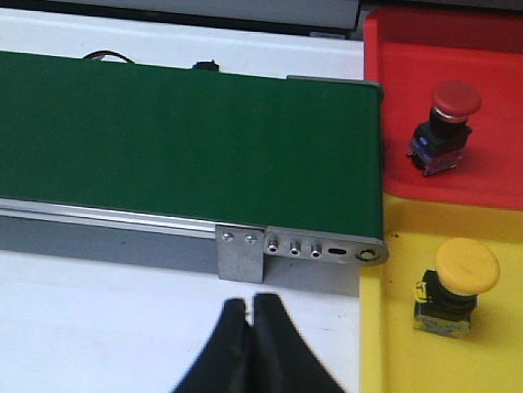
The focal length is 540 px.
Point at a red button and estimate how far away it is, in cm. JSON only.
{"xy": [455, 98], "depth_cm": 41.6}
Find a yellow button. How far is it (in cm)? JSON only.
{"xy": [467, 269], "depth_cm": 32.7}
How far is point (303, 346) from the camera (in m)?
0.091
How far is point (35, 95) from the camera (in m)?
0.428
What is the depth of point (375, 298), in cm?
36.7
